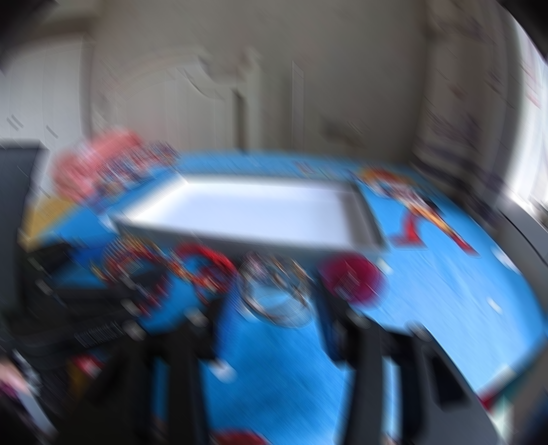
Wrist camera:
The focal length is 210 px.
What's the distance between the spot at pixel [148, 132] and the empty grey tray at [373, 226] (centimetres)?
130.9

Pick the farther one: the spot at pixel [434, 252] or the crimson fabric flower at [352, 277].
spot at pixel [434, 252]

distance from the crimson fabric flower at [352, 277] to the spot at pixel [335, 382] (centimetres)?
7.1

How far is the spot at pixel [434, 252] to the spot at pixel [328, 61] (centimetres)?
81.5

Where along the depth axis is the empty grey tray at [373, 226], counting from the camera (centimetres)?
19.9

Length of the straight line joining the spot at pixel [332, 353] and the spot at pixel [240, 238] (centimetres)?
12.1

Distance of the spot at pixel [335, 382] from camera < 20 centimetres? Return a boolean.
true

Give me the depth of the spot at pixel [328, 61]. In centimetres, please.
63.4

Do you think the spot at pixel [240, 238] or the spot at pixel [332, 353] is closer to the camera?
spot at pixel [332, 353]

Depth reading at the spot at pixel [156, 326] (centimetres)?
12.5

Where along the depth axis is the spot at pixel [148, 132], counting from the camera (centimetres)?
101.1

